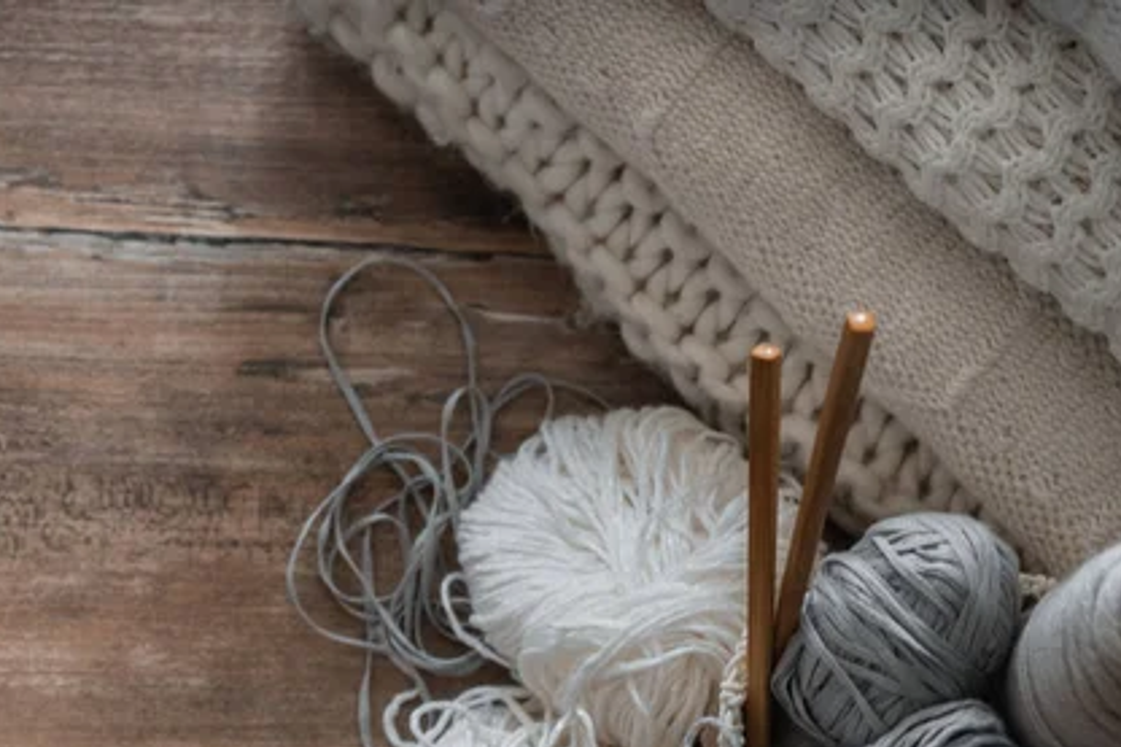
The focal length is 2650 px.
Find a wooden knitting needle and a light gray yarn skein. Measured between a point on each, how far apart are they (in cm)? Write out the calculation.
Wooden knitting needle: at (761, 554), depth ~ 63.8 cm
Light gray yarn skein: at (898, 626), depth ~ 63.2 cm
Difference across the image ~ 3.7 cm
Depth difference = 63.8 - 63.2 = 0.6 cm
Distance = sqrt(difference across the image**2 + depth difference**2) = sqrt(3.7**2 + 0.6**2) = 3.7 cm
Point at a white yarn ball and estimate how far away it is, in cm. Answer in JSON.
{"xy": [618, 573], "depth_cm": 72.8}
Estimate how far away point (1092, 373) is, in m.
0.710
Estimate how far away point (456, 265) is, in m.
0.821
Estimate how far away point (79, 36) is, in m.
0.840
